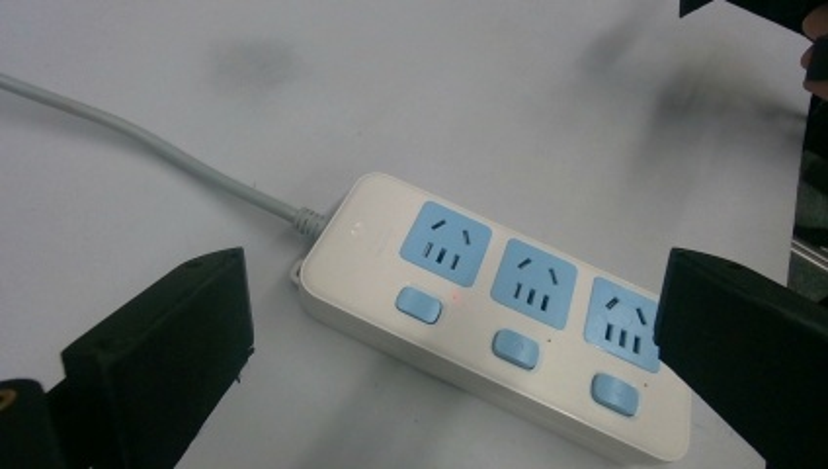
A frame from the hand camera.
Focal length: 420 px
Edge to edge, the power strip spans 71 mm.
Tip to tip, the power strip measures about 163 mm.
In camera coordinates, the power strip has a depth of 174 mm.
